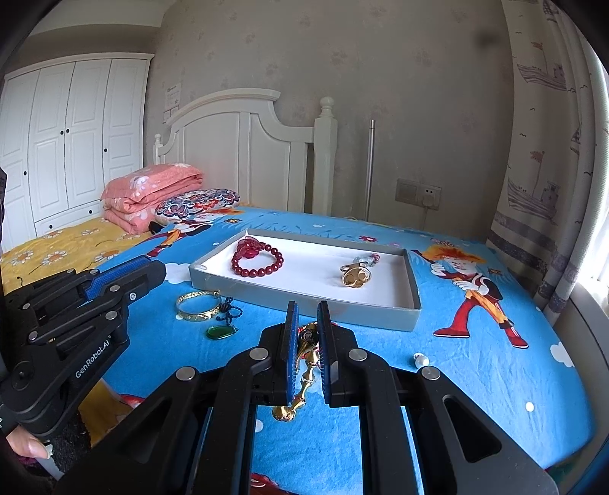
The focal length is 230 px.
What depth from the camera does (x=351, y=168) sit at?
0.918m

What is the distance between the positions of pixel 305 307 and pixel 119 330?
20.1cm

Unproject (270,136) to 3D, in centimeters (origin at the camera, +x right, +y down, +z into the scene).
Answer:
(-16.9, -54.0, 99.5)

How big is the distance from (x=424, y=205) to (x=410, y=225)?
0.104m

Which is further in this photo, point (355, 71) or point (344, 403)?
point (355, 71)

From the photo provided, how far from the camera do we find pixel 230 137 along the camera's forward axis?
1.110 metres

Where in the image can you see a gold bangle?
(198, 306)

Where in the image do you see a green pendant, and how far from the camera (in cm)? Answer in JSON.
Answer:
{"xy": [220, 332], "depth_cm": 22.8}

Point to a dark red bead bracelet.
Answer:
(257, 261)

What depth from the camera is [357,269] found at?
1.069ft

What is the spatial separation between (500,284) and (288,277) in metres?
0.395

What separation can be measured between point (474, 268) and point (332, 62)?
0.966m

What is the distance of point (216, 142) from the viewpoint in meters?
1.172

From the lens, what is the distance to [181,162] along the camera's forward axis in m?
1.397

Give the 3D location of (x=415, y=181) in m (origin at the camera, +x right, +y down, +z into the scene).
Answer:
(0.421, -0.270, 0.807)

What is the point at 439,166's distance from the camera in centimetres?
74.0

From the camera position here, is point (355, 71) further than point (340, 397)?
Yes

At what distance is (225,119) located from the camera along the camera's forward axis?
1.088 metres

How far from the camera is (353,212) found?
0.977 metres

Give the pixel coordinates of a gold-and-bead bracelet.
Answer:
(304, 376)

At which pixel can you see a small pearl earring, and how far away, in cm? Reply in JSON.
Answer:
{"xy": [420, 360], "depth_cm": 19.0}

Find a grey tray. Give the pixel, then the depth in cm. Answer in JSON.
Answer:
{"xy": [411, 316], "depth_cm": 22.9}

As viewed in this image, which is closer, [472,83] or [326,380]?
[326,380]
